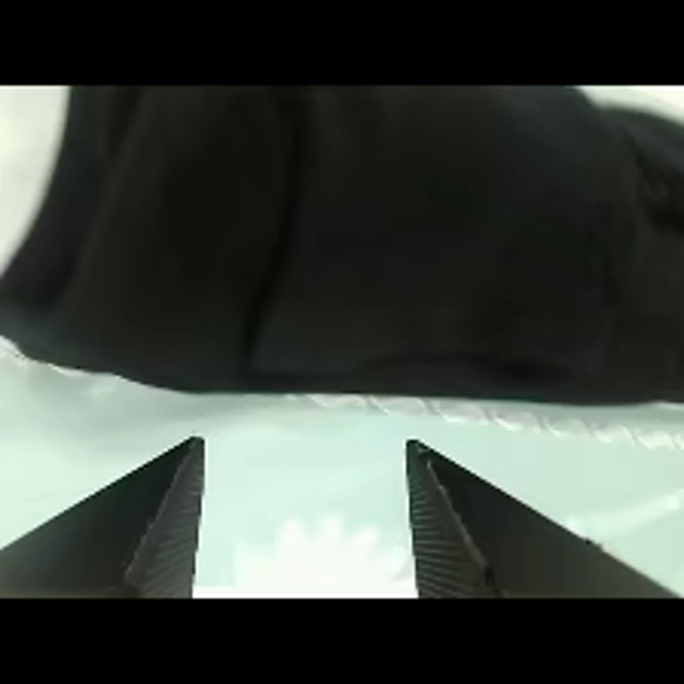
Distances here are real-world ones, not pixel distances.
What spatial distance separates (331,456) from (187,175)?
5.13 inches

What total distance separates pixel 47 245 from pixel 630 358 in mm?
263

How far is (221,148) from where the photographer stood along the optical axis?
0.870ft

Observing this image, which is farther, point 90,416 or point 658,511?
point 658,511

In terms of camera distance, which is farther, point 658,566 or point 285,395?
point 658,566

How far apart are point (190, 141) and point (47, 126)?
0.048 m

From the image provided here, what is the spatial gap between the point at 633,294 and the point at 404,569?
6.49 inches

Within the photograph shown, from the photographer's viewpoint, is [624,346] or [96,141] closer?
[96,141]

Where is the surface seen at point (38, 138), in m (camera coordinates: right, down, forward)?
(-0.093, -0.071, 0.242)

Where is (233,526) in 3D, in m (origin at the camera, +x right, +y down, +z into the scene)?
(-0.034, 0.070, 0.297)

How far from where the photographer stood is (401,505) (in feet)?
1.095

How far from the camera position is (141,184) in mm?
255

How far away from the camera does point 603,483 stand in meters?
0.392

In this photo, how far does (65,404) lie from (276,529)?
10.2 centimetres

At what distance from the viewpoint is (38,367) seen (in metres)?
0.252

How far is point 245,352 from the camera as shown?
28.1 centimetres

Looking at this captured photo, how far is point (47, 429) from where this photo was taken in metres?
0.256

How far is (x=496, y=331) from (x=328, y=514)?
0.108m

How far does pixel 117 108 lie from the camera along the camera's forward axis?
0.250 m

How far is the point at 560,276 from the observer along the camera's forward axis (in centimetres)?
32.5

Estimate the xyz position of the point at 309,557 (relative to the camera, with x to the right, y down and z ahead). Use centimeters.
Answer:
(-0.4, 8.8, 31.6)
